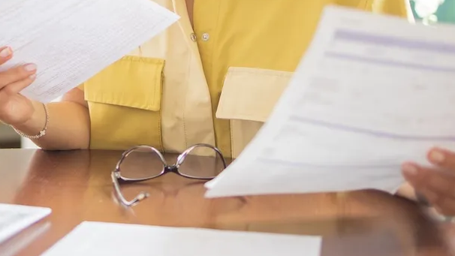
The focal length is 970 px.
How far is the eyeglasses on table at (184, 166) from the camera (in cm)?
142.1
